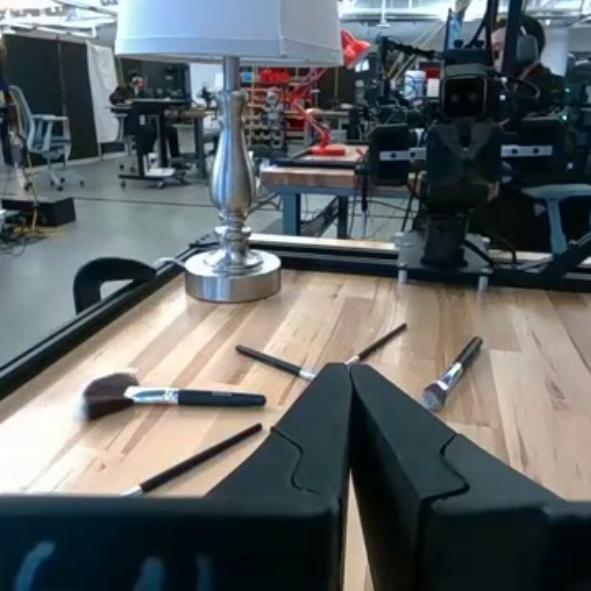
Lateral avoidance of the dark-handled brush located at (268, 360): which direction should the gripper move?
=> right
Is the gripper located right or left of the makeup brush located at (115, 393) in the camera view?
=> right
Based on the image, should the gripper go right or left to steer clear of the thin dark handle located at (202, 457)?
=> right
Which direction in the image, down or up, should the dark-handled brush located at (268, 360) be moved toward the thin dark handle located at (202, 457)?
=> down
